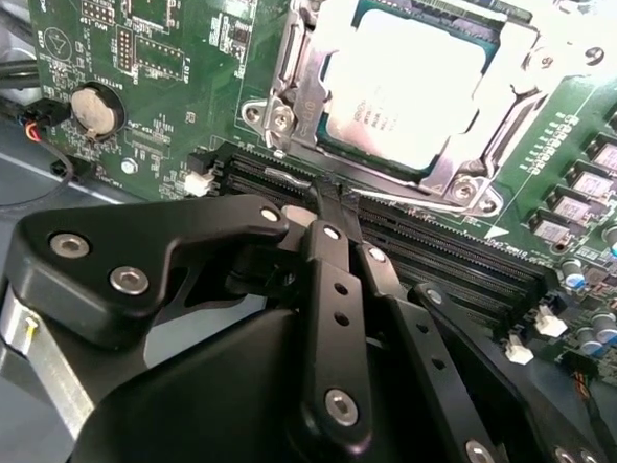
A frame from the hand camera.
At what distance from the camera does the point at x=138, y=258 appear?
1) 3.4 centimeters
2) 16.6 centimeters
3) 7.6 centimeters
3
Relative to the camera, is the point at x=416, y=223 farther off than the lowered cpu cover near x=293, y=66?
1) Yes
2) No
1
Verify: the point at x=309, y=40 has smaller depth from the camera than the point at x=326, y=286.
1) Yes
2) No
2
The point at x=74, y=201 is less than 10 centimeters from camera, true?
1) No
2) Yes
1
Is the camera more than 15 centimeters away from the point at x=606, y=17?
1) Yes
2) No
2
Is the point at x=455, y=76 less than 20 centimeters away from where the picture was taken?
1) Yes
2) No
1
